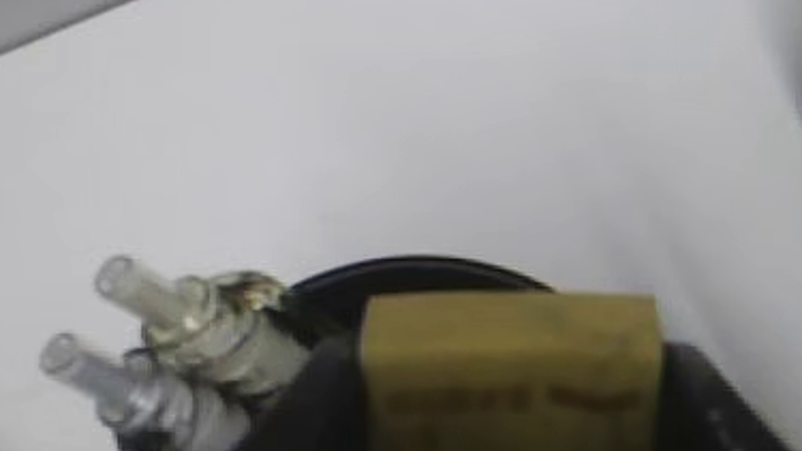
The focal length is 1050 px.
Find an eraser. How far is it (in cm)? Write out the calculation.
Pixel: (510, 400)
Endpoints: (371, 409), (657, 409)
Span in the image = 657 − 371 = 286 px
Actual span ≈ 3.0 cm
Distance from the camera = focal length × actual span ÷ span in the image = 1050 × 3.0 ÷ 286 = 11.0 cm
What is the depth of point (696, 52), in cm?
28.4
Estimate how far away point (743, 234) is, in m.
0.26
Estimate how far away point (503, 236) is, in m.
0.27
